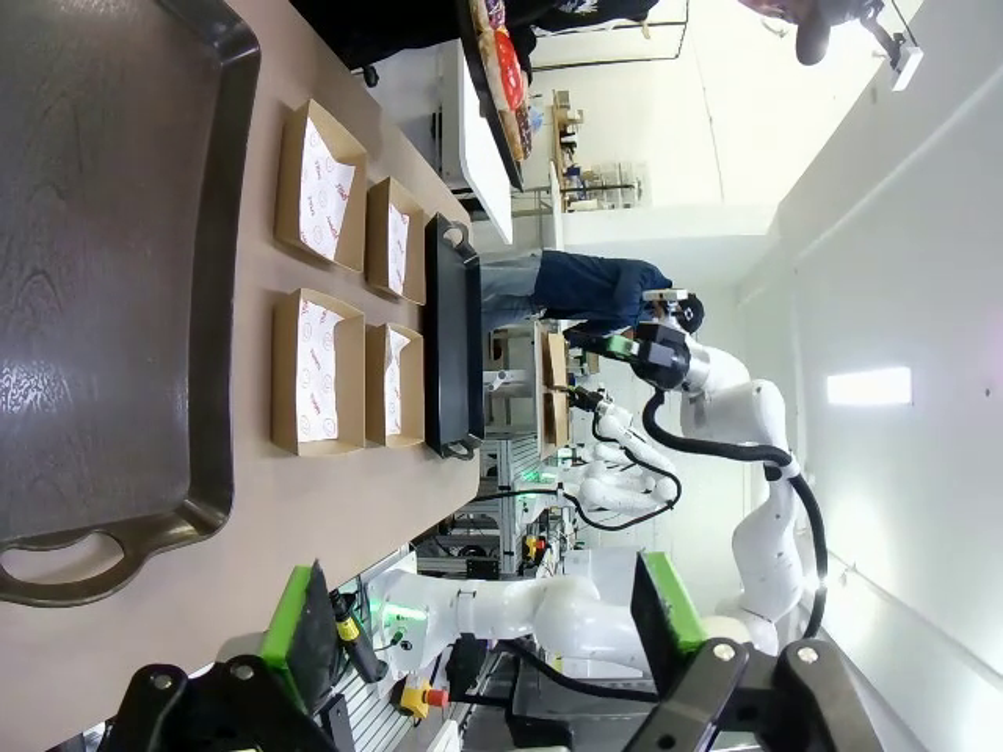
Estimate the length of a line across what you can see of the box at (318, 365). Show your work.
Physical size ~ 15.7 cm
Endpoints: (318, 292), (318, 455)
Apparent size = 455 - 292 = 163 px
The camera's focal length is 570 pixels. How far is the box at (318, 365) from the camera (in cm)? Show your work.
Depth = focal length * physical size / apparent size = 570 * 15.7 / 163 = 54.9 cm
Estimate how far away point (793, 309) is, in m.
3.915
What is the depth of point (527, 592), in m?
1.009
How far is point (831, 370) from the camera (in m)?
3.246
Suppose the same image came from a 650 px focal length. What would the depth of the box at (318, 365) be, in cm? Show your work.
Depth = focal length * physical size / apparent size = 650 * 15.7 / 163 = 62.6 cm
